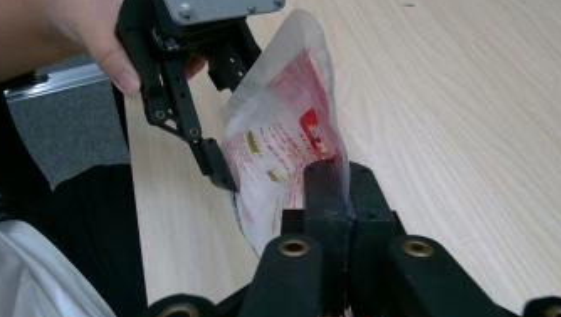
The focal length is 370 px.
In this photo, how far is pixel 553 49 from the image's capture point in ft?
1.358

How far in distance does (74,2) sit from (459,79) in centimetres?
36.9

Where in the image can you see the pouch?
(284, 143)

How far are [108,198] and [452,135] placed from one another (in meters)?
0.392

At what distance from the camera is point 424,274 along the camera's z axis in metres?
0.063

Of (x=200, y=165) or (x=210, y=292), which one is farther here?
(x=210, y=292)

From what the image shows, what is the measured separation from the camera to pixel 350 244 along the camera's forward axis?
0.265 ft

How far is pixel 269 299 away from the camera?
2.30 inches

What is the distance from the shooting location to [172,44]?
214 millimetres

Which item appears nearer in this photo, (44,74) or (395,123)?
(395,123)

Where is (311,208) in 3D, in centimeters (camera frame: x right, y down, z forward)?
(0.7, 1.2, 8.4)

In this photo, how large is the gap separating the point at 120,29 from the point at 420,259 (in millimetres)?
210

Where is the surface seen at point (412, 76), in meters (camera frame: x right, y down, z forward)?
(0.151, -0.094, 0.409)

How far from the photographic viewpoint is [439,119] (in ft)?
1.228

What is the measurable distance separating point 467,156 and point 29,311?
1.365 feet

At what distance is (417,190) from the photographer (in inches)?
13.15

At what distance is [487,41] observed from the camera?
430mm
